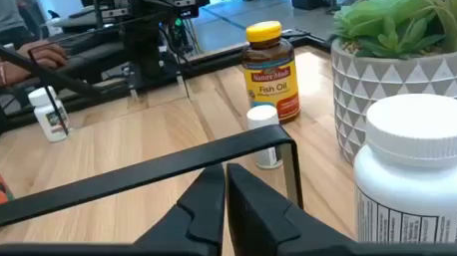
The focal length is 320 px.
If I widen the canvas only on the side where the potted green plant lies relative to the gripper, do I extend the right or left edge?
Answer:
right
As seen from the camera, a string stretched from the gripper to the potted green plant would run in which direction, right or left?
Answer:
right
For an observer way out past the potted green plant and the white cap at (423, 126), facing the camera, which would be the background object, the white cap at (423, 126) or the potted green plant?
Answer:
the white cap
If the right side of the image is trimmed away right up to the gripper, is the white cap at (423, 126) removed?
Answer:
yes
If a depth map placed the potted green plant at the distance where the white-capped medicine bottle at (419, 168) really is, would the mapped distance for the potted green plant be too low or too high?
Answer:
too low
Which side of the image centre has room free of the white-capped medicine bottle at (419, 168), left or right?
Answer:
left
